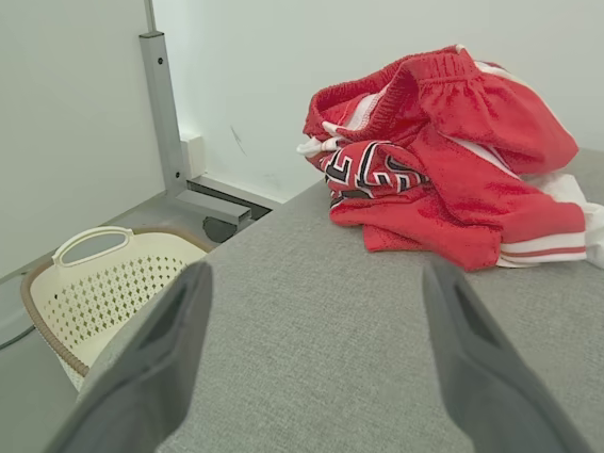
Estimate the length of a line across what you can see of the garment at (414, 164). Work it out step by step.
True span ≈ 19.0 cm
Opposite edges: (325, 176), (576, 145)
Span in the image = √((576 - 325)² + (176 - 145)²) = 253 px
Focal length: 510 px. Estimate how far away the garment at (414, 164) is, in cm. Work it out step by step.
Distance = focal length · true span / span in the image = 510 · 19.0 / 253 = 38.3 cm
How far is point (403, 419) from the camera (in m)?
0.257
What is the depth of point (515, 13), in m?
0.659
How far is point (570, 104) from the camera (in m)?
0.669
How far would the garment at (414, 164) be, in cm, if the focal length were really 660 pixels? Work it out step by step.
Distance = focal length · true span / span in the image = 660 · 19.0 / 253 = 49.6 cm
